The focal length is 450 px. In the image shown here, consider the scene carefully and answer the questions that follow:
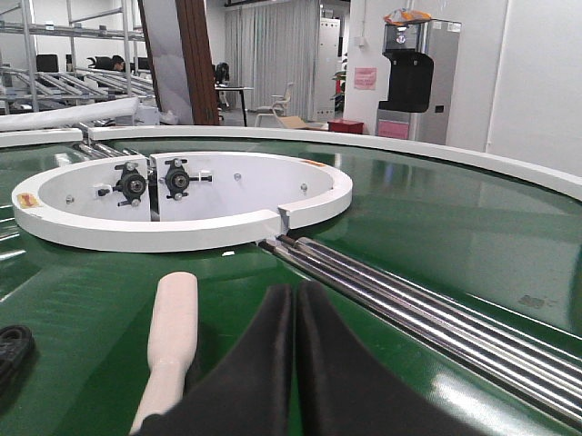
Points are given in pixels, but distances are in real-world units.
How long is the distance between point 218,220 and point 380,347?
320 mm

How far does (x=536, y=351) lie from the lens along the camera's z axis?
1.452ft

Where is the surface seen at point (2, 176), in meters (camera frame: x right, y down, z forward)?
(-0.654, -0.060, 1.023)

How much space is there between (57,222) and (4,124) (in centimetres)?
148.3

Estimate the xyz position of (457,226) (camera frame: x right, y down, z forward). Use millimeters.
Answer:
(294, 42, 798)

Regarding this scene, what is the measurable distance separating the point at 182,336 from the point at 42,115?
6.098 feet

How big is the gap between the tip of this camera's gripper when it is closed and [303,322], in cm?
2.2

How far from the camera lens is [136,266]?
0.592 meters

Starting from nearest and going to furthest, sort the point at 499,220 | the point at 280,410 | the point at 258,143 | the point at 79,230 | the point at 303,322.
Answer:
the point at 280,410, the point at 303,322, the point at 79,230, the point at 499,220, the point at 258,143

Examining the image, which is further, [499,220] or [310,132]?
[310,132]

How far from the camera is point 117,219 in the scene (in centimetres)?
104.3

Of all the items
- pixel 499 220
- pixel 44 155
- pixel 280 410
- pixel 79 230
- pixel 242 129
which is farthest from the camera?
pixel 242 129

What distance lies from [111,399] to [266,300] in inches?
12.32

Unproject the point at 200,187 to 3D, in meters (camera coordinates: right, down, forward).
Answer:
(-0.236, -0.041, 1.166)

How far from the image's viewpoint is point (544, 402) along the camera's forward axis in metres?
0.371

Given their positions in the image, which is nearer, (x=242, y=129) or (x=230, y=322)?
(x=230, y=322)

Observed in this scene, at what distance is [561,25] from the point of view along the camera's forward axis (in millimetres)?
2986

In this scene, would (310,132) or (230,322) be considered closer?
(230,322)

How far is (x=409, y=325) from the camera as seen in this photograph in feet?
1.574

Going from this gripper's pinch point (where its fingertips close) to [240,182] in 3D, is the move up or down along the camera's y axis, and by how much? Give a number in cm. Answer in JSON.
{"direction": "up", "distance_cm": 8.5}

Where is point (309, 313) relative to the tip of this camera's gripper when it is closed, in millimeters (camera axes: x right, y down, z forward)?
(4, -6, -22)

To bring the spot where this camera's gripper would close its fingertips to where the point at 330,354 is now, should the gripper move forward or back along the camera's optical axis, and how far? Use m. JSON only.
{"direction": "back", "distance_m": 0.039}

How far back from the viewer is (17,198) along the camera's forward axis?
73.5cm

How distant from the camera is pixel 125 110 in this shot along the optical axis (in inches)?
75.77

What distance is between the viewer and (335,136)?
165.1cm

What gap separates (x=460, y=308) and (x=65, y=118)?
5.970ft

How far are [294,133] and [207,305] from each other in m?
1.271
